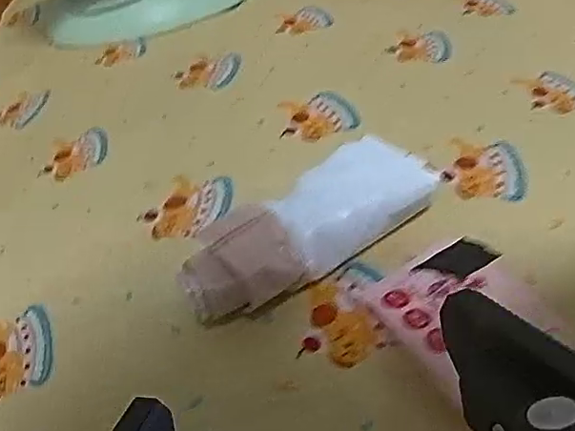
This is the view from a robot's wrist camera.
If a tracker's offset is estimated x minus true x (rightward positive), and it put the estimate on the pink pack near [413, 318] when the truth was the tissue pack near [318, 225], is the offset positive or negative?
positive

If the pink pack near [413, 318] and the tissue pack near [318, 225] traded places, would the pink pack near [413, 318] then be on the left or right of the tissue pack near [318, 225] in the photo?
left

With a dark bar growing down from the image's top, would the pink pack near [413, 318] stay uncovered longer than the tissue pack near [318, 225]?
yes

